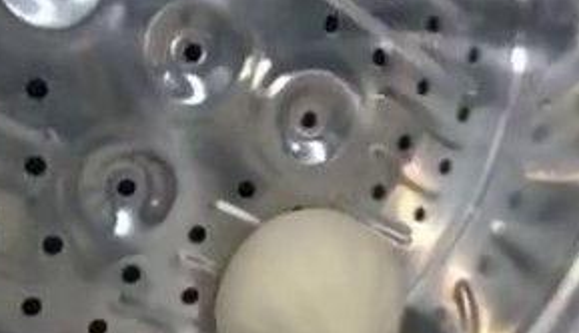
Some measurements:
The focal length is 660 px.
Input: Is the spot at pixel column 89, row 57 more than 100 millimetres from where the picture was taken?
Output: Yep.
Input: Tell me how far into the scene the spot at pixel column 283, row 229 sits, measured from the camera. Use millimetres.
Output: 237 millimetres.
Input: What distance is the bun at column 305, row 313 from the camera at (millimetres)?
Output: 226 millimetres.
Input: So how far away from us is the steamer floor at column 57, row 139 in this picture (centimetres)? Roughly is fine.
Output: 22 centimetres.
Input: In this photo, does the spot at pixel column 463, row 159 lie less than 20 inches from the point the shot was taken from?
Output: Yep.
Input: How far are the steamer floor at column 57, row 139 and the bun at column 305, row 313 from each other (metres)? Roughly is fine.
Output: 0.10 metres.
